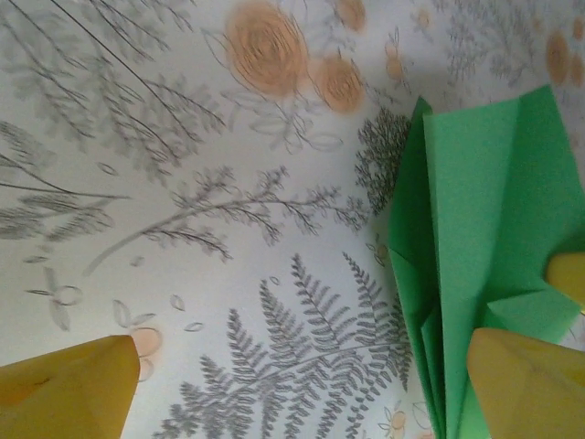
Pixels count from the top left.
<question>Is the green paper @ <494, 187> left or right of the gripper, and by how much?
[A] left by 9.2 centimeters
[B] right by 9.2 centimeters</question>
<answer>[B] right by 9.2 centimeters</answer>
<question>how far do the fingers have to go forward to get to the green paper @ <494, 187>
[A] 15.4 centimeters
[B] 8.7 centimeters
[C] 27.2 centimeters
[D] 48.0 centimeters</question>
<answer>[B] 8.7 centimeters</answer>
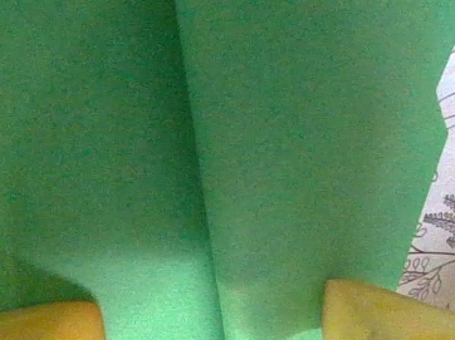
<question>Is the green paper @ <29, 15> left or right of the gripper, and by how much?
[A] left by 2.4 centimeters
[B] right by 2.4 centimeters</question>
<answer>[A] left by 2.4 centimeters</answer>
